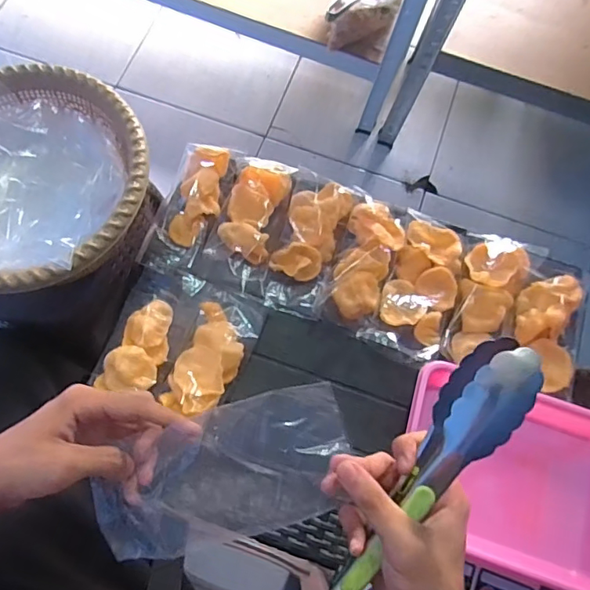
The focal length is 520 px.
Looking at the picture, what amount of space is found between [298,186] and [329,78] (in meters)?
0.78

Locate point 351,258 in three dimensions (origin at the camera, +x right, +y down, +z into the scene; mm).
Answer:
(67, -46, 646)

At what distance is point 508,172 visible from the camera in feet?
4.37

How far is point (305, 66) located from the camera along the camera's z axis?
4.434 feet

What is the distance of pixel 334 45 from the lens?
1.09 metres

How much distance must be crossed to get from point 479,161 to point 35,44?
46.79 inches

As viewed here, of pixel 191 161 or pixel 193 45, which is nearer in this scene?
pixel 191 161

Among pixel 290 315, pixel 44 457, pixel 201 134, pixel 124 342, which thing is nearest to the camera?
pixel 44 457

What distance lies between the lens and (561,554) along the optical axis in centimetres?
56.8

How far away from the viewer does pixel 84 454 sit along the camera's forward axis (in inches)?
13.26

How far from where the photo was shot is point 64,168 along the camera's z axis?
1.948 feet

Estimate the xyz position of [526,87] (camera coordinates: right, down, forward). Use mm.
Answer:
(445, -404, 1047)

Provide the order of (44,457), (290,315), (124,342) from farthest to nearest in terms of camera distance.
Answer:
1. (290,315)
2. (124,342)
3. (44,457)

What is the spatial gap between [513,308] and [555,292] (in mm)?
51

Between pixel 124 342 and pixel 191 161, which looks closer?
pixel 124 342

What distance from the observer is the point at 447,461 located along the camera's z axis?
0.35 metres

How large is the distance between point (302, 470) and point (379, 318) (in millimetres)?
310

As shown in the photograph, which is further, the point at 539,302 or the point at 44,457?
the point at 539,302

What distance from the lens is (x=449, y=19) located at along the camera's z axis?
3.089 feet

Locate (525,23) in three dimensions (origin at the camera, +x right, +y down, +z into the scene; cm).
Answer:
(44.6, -53.2, 105.5)

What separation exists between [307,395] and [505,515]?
344mm

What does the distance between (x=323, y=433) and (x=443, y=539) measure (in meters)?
0.10

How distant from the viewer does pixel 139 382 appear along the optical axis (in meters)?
0.57
